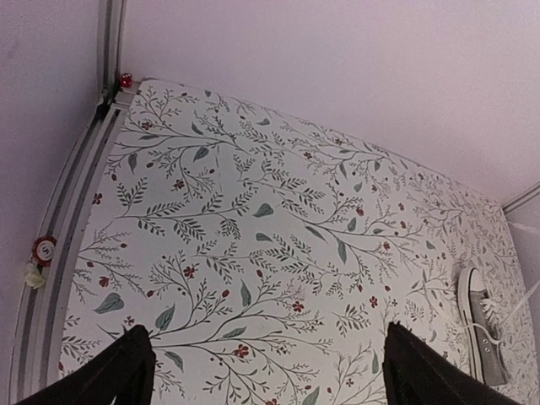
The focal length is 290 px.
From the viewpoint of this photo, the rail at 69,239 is 11 in away.
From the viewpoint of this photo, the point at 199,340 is 11 in away.
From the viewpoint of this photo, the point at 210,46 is 15 in away.
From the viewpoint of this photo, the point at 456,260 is 20 in away.
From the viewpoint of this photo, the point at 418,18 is 13 in away.
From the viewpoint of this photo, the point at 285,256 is 14 in away.
